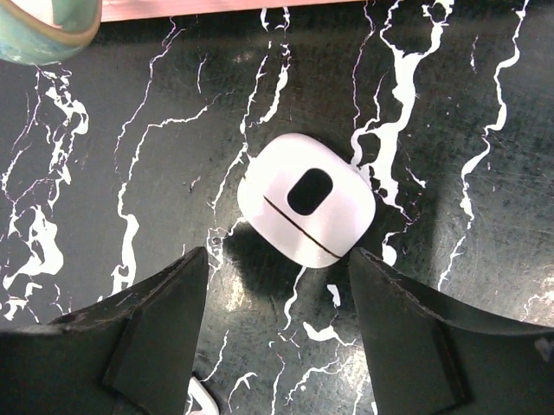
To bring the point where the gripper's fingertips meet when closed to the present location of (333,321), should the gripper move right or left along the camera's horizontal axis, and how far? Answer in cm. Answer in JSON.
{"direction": "right", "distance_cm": 2.7}

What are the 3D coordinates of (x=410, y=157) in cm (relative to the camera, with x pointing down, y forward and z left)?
(-2.3, 14.2, -5.5)

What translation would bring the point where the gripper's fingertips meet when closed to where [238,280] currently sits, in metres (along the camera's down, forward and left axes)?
(0.015, 0.018, 0.019)

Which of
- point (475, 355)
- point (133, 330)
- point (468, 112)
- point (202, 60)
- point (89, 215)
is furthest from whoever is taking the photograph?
point (89, 215)

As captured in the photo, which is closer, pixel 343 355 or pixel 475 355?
pixel 475 355

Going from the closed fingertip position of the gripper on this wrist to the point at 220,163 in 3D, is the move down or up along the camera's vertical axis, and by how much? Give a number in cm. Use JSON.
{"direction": "up", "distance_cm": 4.2}

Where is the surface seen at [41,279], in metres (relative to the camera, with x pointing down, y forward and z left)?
(0.040, 0.195, 0.139)

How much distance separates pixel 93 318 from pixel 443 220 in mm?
131

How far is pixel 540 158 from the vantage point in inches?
5.18

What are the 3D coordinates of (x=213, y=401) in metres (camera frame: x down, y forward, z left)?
(0.101, 0.178, 0.035)

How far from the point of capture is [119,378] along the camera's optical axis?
6.9 cm

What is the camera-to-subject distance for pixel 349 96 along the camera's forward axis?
0.475 feet

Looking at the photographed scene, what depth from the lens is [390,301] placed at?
0.09 m

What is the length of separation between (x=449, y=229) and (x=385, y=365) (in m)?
0.07

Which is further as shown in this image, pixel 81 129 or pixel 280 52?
pixel 81 129

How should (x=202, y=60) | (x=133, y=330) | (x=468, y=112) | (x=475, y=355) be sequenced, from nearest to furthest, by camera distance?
(x=475, y=355), (x=133, y=330), (x=468, y=112), (x=202, y=60)

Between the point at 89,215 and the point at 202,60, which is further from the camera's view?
the point at 89,215

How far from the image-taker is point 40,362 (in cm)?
4.9

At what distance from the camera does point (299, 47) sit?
0.15m

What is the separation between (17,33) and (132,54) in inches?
3.77

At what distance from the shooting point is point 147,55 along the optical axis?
0.16 meters

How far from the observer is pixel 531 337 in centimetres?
4.2

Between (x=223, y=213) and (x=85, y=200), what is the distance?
0.08 metres

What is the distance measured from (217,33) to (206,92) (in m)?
0.03

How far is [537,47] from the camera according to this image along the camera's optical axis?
127 millimetres

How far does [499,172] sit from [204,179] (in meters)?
0.13

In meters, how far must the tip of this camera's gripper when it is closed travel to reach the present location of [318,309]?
0.04
